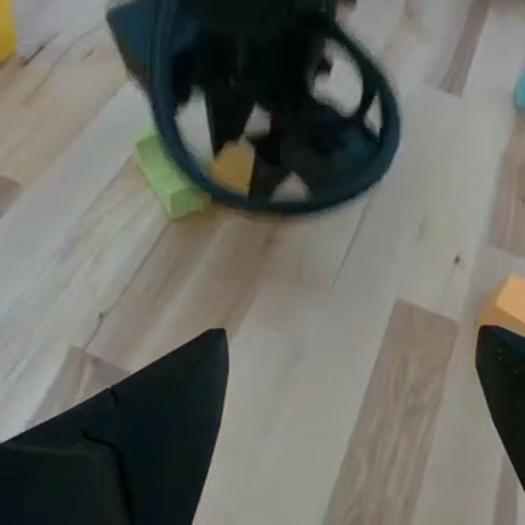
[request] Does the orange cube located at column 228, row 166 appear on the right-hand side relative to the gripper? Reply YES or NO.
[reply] NO
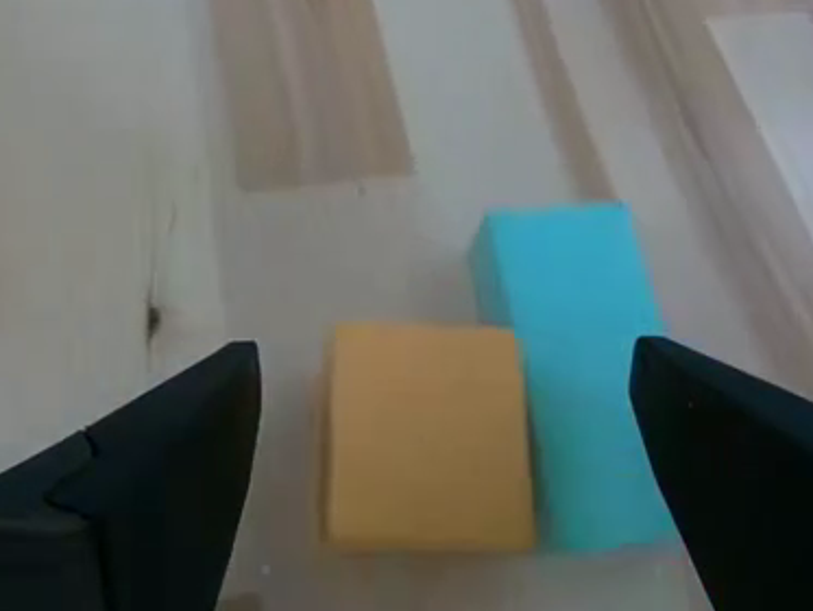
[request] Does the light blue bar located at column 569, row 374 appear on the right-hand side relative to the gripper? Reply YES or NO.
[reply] YES
